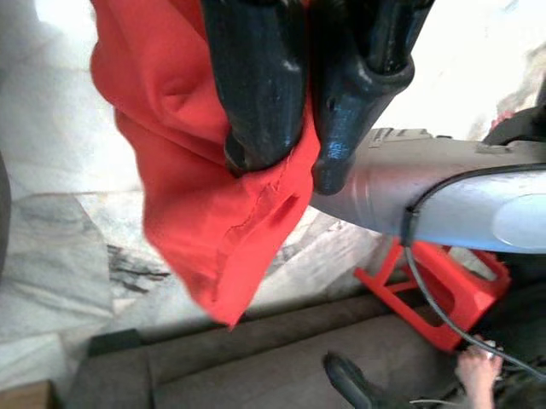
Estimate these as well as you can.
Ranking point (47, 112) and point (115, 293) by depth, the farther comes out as point (115, 293).
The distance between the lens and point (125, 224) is 33.3 in.
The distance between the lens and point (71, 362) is 39.0 in.
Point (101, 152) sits 28.8 in from the camera.
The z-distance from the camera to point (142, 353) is 37.1 in.
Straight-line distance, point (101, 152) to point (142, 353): 22.6 in.
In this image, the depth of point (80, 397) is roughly 32.2 in.
